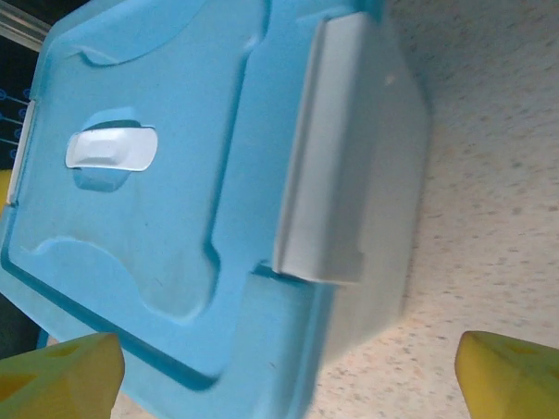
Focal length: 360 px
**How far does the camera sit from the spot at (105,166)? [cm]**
21.6 centimeters.

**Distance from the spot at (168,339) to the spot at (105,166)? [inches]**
4.5 inches.

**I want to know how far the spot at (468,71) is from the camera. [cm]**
27.2 centimeters.

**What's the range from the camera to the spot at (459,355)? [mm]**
91 millimeters.

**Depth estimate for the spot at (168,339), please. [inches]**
6.2 inches.

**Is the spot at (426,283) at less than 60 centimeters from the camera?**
Yes.

